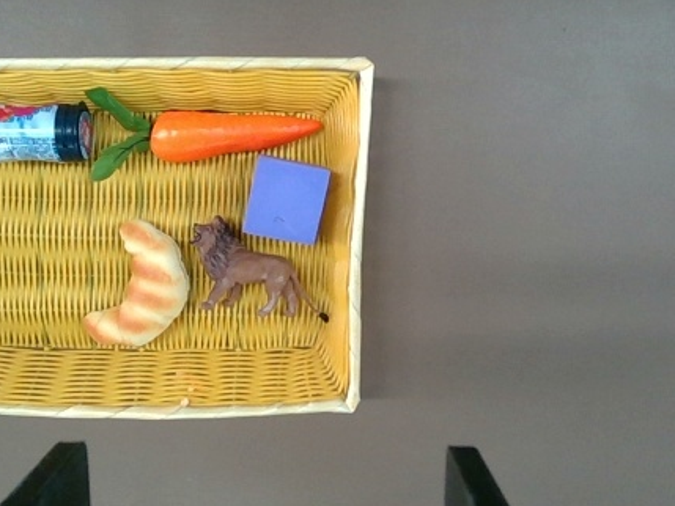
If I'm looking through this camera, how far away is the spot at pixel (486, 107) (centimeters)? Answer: 54.4 cm.
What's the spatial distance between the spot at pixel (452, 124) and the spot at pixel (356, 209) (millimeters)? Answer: I get 133 mm.
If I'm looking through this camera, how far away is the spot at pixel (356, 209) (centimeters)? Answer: 48.5 cm.
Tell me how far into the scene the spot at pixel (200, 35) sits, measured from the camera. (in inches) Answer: About 20.4 in.
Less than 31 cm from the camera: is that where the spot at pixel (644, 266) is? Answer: No.
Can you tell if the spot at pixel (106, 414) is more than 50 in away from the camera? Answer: No.
